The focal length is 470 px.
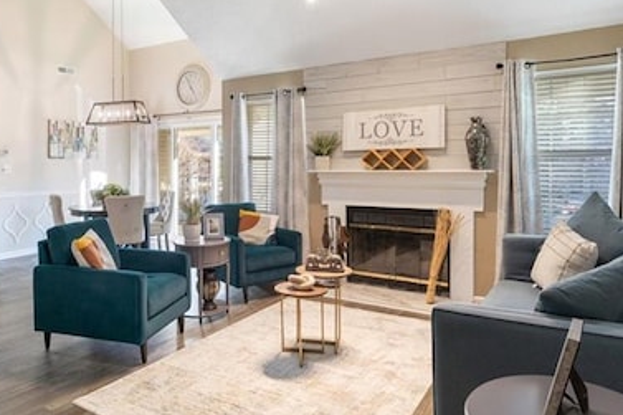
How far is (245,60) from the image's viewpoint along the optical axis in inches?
227

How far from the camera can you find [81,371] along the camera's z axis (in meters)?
2.98

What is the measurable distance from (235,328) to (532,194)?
296cm

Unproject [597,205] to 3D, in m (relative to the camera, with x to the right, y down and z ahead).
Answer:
(1.77, -0.03, 3.34)

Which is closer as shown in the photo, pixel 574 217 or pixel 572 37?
pixel 574 217

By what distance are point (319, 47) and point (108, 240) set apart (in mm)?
3192

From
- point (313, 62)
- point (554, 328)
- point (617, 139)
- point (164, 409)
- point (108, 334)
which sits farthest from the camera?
point (313, 62)

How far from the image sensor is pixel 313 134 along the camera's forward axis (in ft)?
18.9

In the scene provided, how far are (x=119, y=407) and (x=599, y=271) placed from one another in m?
2.33

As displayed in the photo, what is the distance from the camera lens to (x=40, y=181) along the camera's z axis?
6863 mm

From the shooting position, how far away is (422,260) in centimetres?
531

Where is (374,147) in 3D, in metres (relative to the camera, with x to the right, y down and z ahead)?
(0.66, -0.68, 5.38)

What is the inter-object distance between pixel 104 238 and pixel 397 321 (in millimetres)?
2524

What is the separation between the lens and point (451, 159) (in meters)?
5.09

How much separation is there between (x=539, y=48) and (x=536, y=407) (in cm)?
412

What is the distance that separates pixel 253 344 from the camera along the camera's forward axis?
3.54 metres

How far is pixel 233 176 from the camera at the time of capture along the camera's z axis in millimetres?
6188

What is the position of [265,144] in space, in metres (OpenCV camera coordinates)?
(-0.64, -0.84, 6.18)

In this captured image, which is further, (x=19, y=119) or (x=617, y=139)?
(x=19, y=119)

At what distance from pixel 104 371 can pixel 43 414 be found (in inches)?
22.2

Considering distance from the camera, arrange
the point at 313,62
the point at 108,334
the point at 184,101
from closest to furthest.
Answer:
1. the point at 108,334
2. the point at 313,62
3. the point at 184,101

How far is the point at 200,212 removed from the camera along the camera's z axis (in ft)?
13.9
